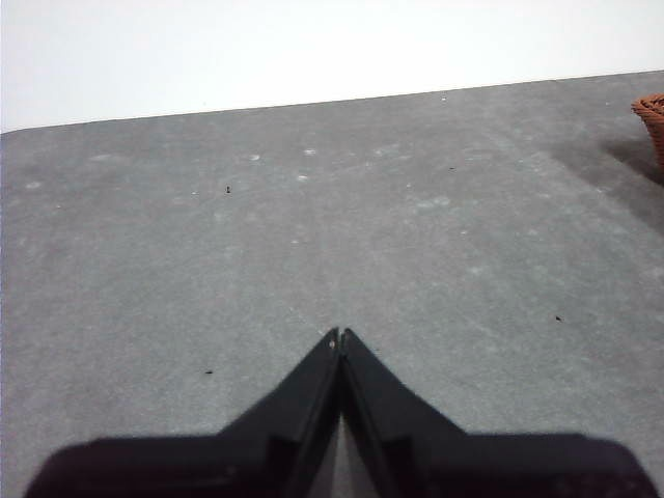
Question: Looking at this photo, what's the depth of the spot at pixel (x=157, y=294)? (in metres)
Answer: approximately 0.34 m

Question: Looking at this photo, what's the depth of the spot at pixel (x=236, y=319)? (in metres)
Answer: approximately 0.31 m

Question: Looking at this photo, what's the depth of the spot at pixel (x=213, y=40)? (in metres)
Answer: approximately 0.64 m

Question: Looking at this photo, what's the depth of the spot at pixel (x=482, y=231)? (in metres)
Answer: approximately 0.39 m

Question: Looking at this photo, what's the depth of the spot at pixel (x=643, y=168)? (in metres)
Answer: approximately 0.48 m

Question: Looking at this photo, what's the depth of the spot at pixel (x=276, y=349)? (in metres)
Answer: approximately 0.29 m

